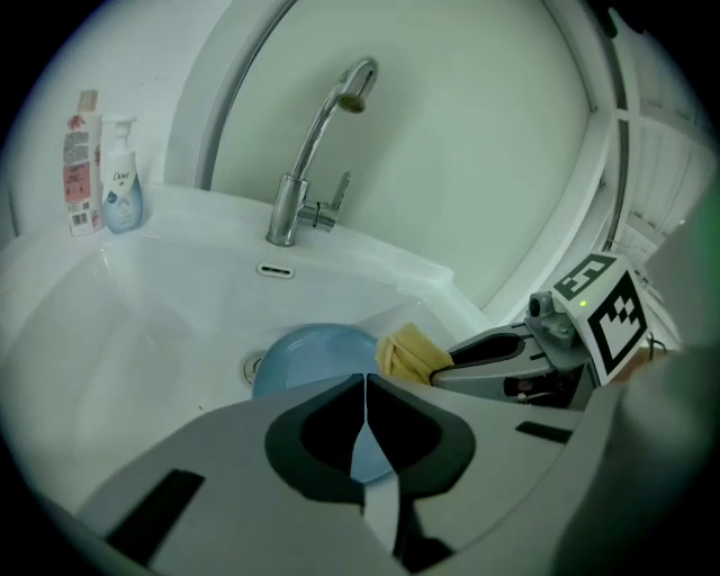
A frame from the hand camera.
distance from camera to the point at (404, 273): 405 millimeters
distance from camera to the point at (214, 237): 192 millimeters
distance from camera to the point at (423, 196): 463 millimeters
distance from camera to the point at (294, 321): 285 millimeters
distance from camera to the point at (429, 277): 465 millimeters
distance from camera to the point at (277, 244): 252 millimeters
